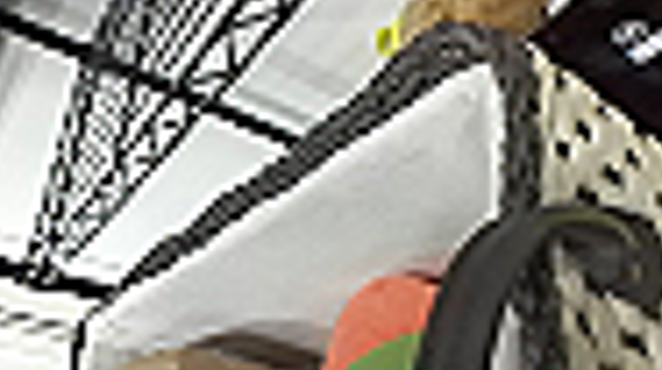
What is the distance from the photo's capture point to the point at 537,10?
2.028 feet

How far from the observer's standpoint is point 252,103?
1017mm

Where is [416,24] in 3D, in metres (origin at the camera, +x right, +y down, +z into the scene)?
(0.092, -0.172, 0.680)

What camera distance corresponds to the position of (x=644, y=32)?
0.346m

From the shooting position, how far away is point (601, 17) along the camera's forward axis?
0.334 meters

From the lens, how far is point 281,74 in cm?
95.5

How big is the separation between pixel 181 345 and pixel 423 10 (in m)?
0.443

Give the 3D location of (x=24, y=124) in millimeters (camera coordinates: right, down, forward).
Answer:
(-558, -110, 1132)

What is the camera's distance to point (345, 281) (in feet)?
1.060

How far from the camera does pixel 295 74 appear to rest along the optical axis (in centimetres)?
95.4

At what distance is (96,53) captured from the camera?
2.807ft

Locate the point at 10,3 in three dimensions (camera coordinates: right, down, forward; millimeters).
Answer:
(-442, -250, 865)

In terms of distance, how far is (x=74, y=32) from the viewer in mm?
913
